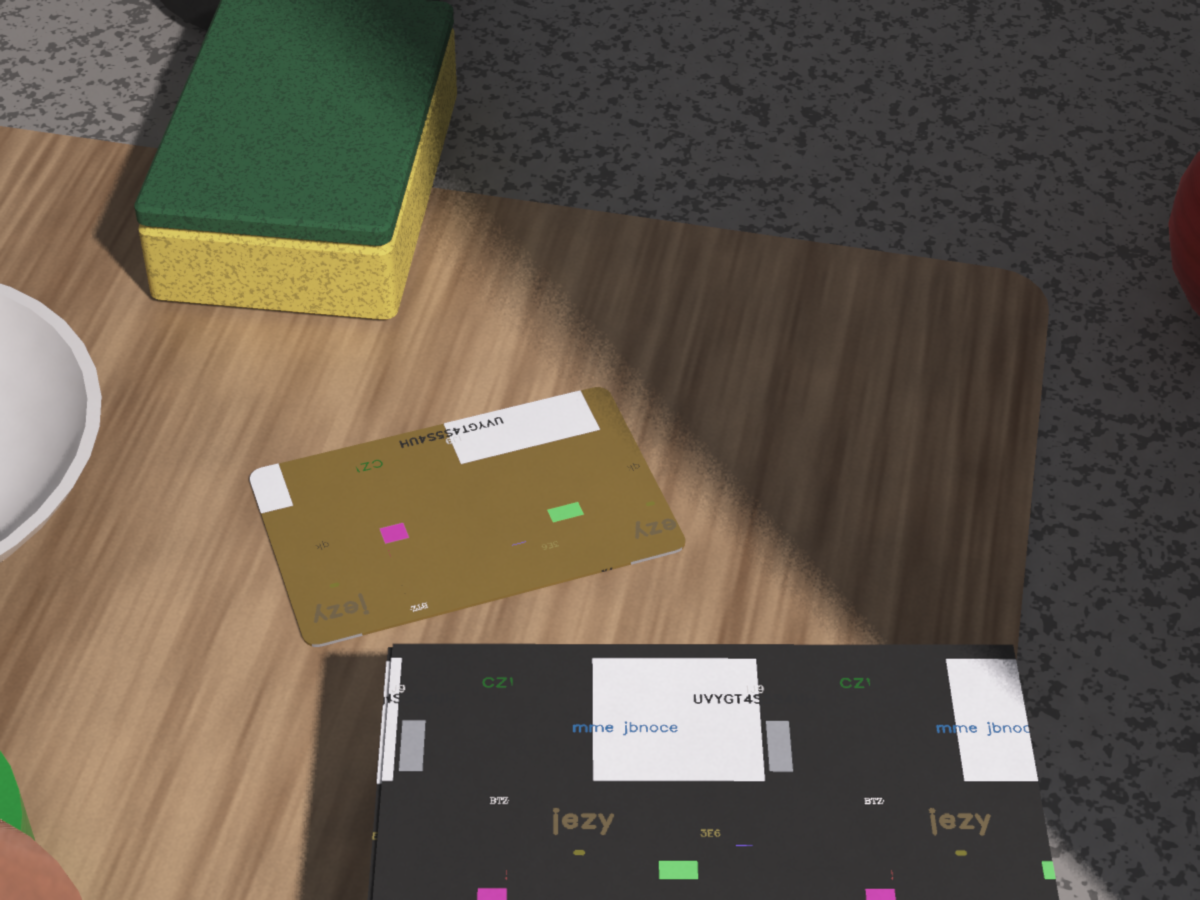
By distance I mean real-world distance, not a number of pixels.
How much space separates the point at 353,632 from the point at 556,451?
0.223 feet

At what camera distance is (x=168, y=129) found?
521 mm

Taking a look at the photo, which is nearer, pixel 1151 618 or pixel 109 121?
pixel 1151 618

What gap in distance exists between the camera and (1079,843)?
1.368ft

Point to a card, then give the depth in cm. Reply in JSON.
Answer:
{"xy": [461, 515], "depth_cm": 47.3}

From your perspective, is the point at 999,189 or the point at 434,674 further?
the point at 999,189

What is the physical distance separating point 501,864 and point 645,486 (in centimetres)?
12.5

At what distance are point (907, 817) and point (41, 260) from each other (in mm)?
270

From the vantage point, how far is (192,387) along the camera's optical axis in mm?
502

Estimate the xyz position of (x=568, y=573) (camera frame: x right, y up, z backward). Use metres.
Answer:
(-0.007, -0.027, -0.462)

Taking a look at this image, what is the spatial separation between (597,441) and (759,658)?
0.315ft

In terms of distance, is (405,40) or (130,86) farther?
(130,86)

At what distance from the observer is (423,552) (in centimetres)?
46.6

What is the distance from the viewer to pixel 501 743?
0.395m

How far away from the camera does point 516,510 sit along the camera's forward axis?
1.557 feet

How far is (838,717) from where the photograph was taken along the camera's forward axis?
0.400 m

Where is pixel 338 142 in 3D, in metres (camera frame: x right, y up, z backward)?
(-0.063, 0.074, -0.518)

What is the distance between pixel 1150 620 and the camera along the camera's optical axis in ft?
1.498
